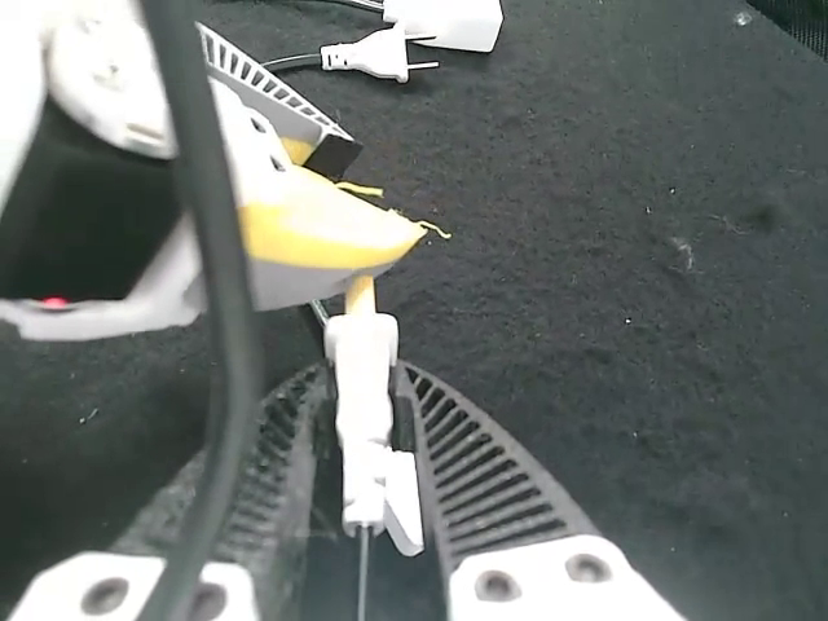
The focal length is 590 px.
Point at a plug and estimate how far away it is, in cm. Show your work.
Pixel: (381, 54)
Endpoints: (371, 35), (384, 78)
Size in pixels = √((384 − 371)² + (78 − 35)²) = 45 px
Actual size ≈ 2.0 cm
Depth = focal length × actual size ÷ size in pixels = 590 × 2.0 ÷ 45 = 26.2 cm
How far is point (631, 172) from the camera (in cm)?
27.3
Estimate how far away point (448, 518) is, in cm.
8.6
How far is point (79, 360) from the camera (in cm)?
18.3
